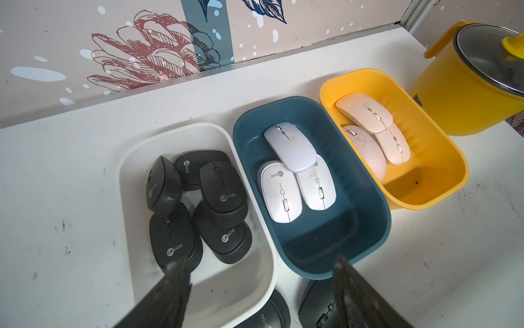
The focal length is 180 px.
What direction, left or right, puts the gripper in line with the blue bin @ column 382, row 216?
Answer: Right, as far as I can tell.
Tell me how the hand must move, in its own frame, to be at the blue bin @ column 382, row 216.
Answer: The hand-frame displacement from the fingertips to the blue bin @ column 382, row 216 is 6.6 in to the right, 3.5 in down and 5.1 in forward.
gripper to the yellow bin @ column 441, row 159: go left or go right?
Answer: Right, that's it.
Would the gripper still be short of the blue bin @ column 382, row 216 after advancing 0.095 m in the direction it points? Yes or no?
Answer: Yes.
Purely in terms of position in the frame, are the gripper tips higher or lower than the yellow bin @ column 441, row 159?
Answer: The gripper tips are lower in the frame.
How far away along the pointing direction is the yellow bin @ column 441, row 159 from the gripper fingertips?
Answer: 8.7 in.
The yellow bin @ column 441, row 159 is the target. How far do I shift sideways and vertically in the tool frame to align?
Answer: Go 12.3 in to the right and 2.1 in down.
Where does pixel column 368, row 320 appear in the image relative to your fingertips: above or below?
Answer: In the image, pixel column 368, row 320 is below the fingertips.
